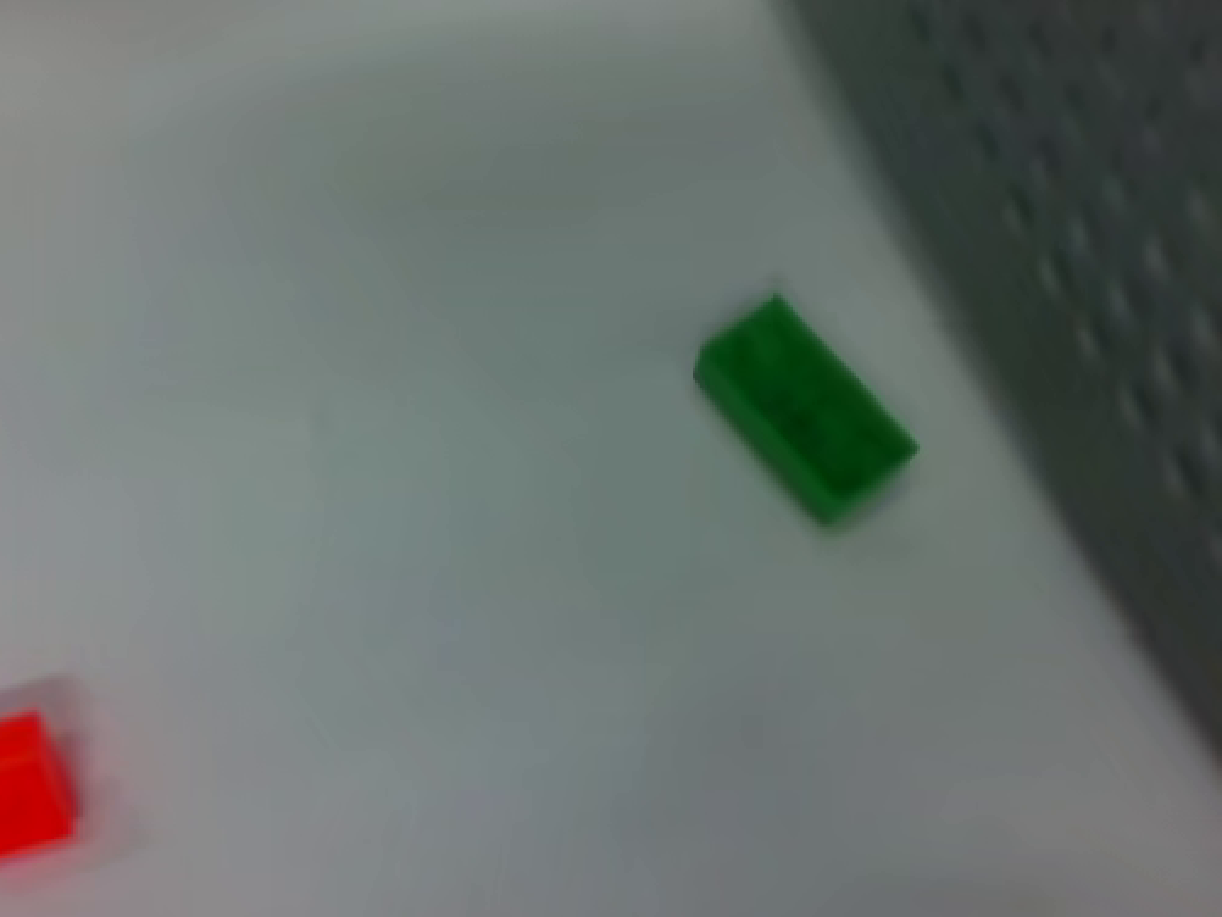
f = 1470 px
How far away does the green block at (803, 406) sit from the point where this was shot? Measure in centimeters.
About 22.2 cm.

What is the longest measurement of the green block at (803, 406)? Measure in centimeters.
About 3.3 cm.

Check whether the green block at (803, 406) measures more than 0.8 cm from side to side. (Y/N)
Y.

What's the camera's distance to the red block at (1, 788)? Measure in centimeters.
About 19.8 cm.

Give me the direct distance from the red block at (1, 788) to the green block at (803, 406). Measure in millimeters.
About 126 mm.

